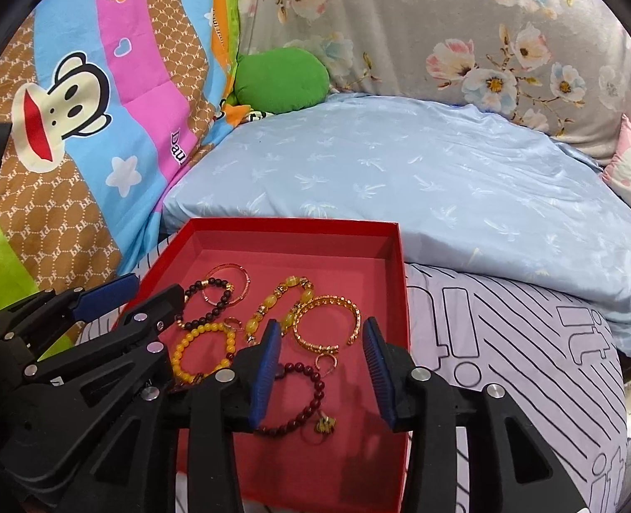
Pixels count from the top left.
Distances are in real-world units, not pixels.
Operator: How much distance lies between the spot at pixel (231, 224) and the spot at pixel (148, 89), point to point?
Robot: approximately 34.8 cm
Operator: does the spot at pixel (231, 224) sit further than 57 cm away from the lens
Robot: no
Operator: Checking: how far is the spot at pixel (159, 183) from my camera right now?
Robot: approximately 35.8 cm
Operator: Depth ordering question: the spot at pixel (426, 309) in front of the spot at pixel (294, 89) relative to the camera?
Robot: yes
